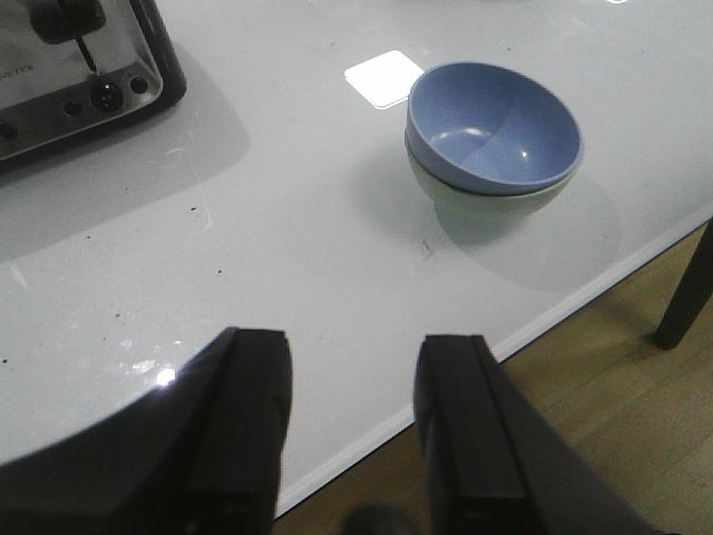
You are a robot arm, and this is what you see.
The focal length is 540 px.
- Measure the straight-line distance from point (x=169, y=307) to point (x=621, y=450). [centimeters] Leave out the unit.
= 100.4
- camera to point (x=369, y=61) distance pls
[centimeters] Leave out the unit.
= 59.7
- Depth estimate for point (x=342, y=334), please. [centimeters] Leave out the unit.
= 38.3
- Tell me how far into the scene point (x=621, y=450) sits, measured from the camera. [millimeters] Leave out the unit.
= 1077
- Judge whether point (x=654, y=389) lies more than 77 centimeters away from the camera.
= yes
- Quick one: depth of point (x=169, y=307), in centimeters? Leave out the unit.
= 40.5
